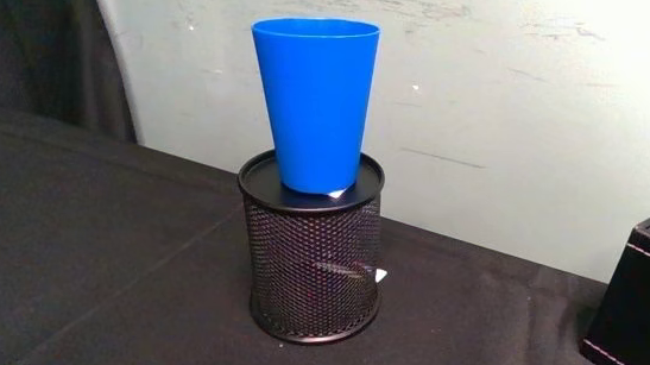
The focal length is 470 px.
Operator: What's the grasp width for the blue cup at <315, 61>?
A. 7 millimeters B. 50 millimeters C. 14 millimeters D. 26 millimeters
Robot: B
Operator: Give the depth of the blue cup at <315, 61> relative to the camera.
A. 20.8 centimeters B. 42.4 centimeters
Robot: A
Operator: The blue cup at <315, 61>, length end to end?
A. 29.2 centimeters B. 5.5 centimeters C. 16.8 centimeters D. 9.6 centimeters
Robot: D
